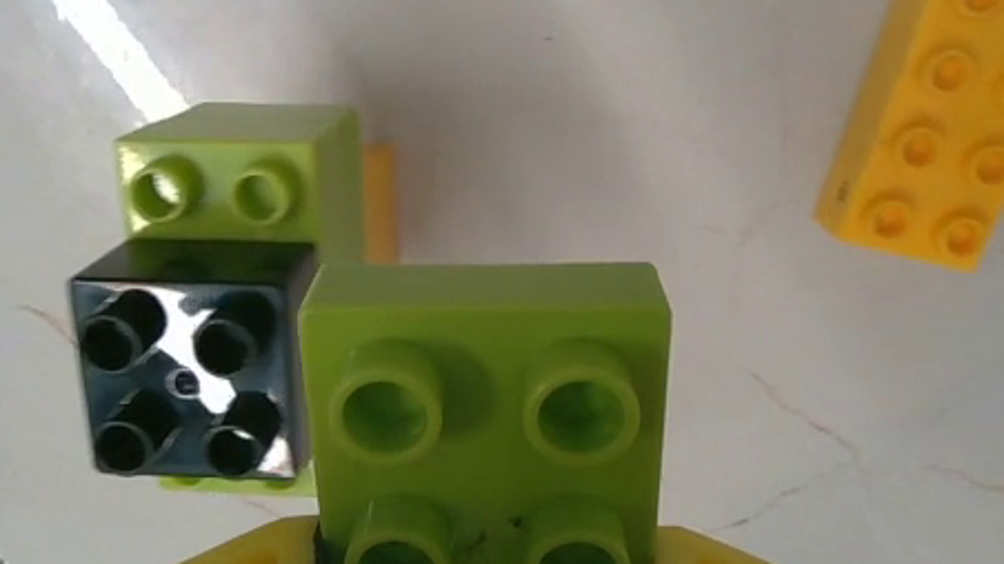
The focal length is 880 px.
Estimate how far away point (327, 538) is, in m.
0.08
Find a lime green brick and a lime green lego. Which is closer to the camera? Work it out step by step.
Lime green brick: pixel (221, 172), depth ≈ 13.5 cm
Lime green lego: pixel (487, 398), depth ≈ 7.8 cm
Compare the depths: 7.8 < 13.5
Closer: lime green lego
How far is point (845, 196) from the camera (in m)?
0.19
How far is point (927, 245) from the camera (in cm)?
19.0
